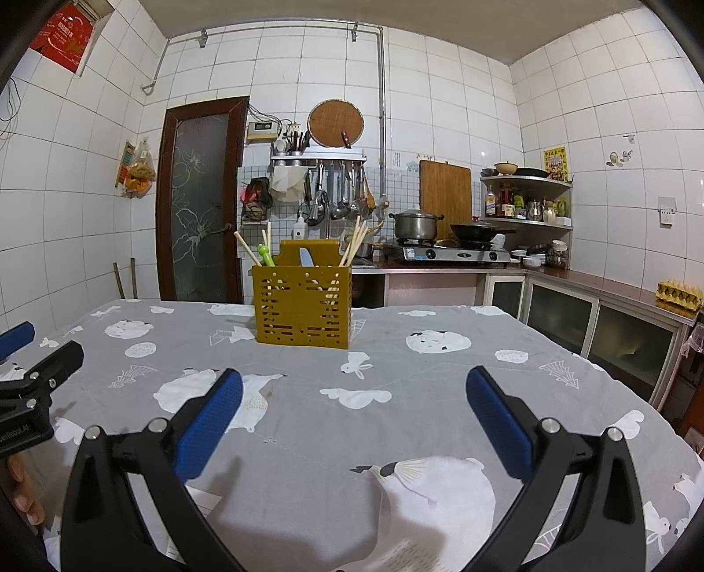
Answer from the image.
> Give the depth of the yellow utensil caddy near (x=302, y=308) relative to the camera. [m]
0.41 m
> Depth estimate for the spot at pixel (x=214, y=165), please. [m]
1.49 m
> Estimate the true distance between the spot at pixel (x=443, y=185) and the yellow utensil caddy near (x=302, y=308). [m]
1.70 m
> How far does the spot at pixel (x=492, y=90) lie from the point of view of this shot? [m]
1.68 m
> I want to know how far the spot at pixel (x=334, y=181) is from the camera. [m]
1.60 m
> In terms of distance from the camera, does the spot at pixel (x=214, y=317) exceed the spot at pixel (x=141, y=150)?
no
> Give the depth of the spot at pixel (x=443, y=185) relative to the camera. [m]
1.75 m
> Estimate the real-world distance between the spot at pixel (x=141, y=150) and the spot at pixel (x=163, y=142). [m]
0.18 m
